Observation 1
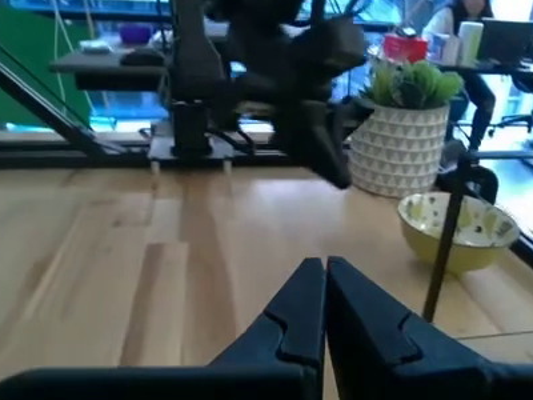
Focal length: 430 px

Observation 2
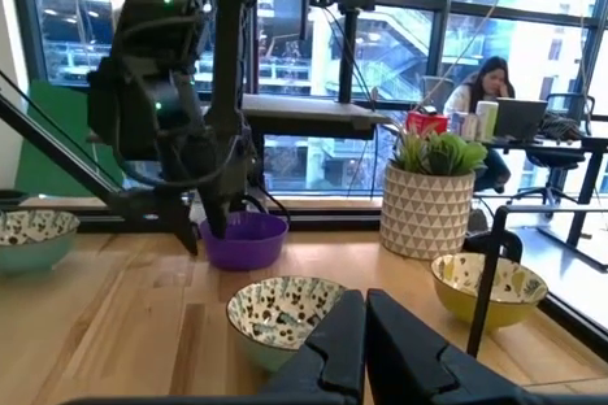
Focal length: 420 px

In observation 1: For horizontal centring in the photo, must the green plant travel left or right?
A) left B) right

A) left

